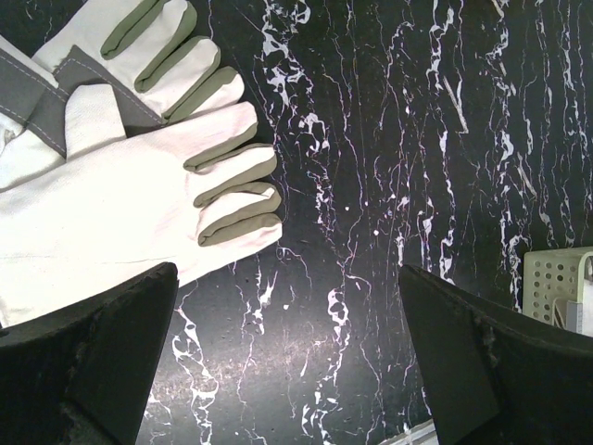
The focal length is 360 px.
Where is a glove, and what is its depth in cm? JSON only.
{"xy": [122, 210], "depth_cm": 29.6}
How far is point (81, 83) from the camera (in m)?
0.283
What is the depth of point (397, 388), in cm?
44.5
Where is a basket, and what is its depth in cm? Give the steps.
Location: (552, 273)
Edge pixels: (523, 281), (582, 289)
Size in the image = √((582 − 523)² + (289 − 281)²) = 60 px
Real size ≈ 7.7 cm
Distance = focal length × real size / size in the image = 360 × 7.7 / 60 = 46.2 cm
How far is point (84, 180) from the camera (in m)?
0.279
